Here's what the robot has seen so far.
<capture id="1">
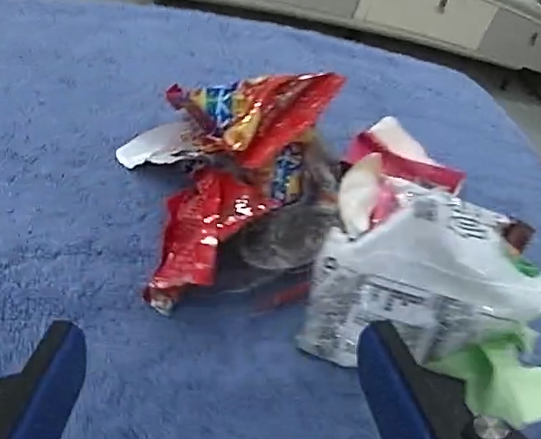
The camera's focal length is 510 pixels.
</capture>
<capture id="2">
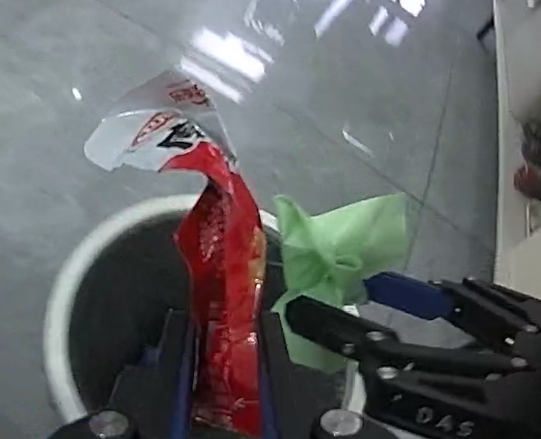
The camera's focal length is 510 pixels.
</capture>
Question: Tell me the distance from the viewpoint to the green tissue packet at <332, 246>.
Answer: I'd say 22.5 centimeters.

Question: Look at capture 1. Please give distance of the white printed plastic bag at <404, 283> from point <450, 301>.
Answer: Close to 2.0 centimeters.

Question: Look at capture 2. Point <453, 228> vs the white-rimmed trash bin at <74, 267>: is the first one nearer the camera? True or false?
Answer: false

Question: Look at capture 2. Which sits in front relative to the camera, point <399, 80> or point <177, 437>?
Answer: Should be point <177, 437>.

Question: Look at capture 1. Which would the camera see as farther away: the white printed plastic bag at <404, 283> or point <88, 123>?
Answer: I'd go with point <88, 123>.

